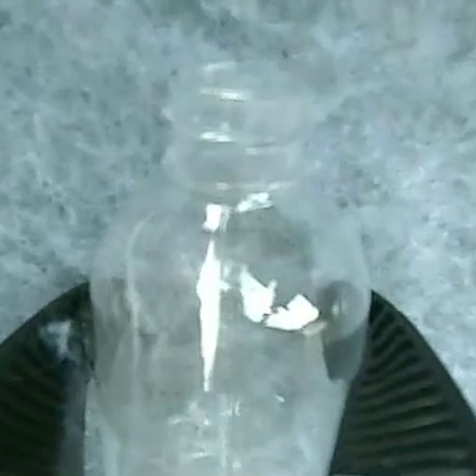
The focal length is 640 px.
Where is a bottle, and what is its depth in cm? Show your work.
Pixel: (230, 291)
Endpoints: (91, 289), (368, 289)
Size in the image = 368 - 91 = 277 px
Actual size: about 4.7 cm
Distance from the camera = focal length * actual size / size in the image = 640 * 4.7 / 277 = 10.9 cm
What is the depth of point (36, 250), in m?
0.116
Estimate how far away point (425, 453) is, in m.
0.083
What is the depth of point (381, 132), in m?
0.102
